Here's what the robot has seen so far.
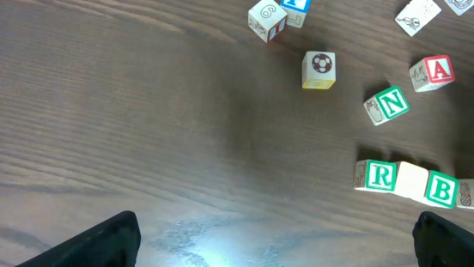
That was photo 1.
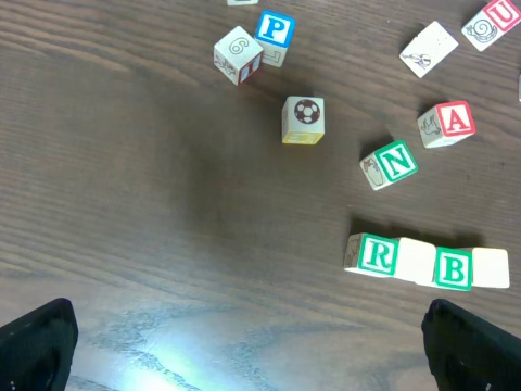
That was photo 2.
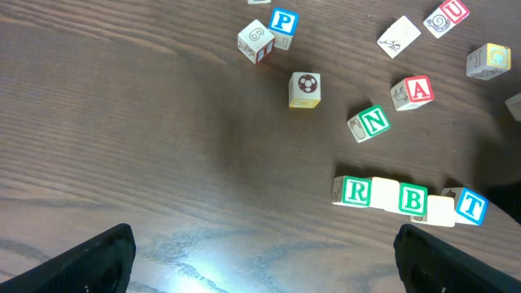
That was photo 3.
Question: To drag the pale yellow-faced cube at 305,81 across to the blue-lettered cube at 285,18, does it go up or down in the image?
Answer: Up

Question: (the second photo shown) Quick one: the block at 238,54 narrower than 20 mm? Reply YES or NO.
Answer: NO

